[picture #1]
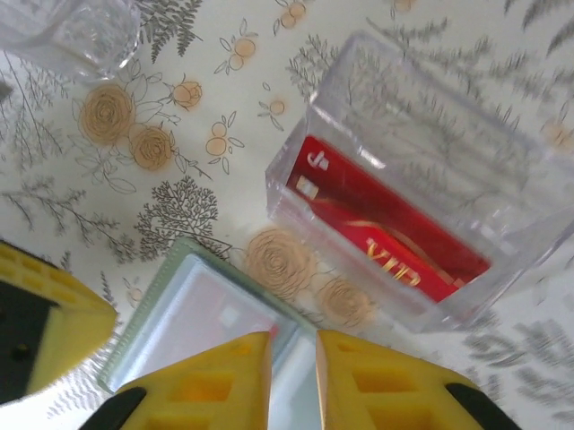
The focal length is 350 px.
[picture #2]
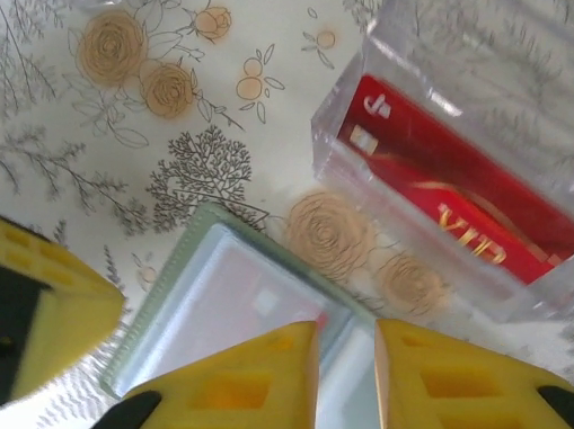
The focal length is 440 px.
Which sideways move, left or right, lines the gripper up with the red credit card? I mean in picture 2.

right

